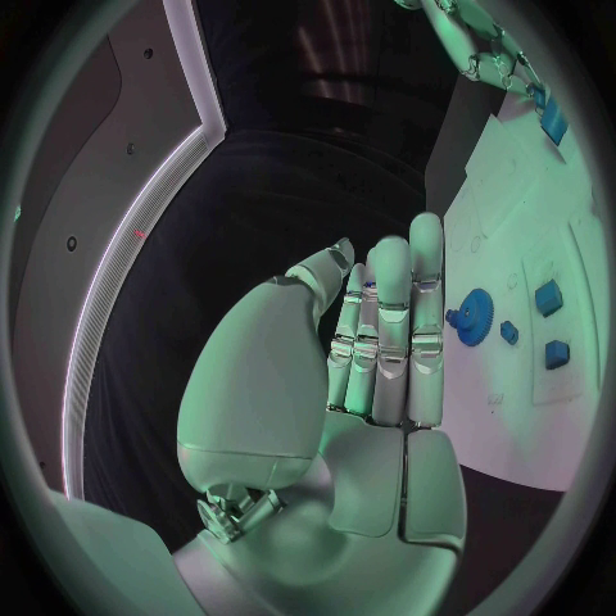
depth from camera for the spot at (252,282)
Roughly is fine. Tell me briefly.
About 28 in.
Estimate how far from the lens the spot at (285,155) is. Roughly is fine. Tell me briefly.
37 in from the camera.
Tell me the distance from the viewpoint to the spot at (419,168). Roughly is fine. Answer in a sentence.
Its depth is about 34 in.
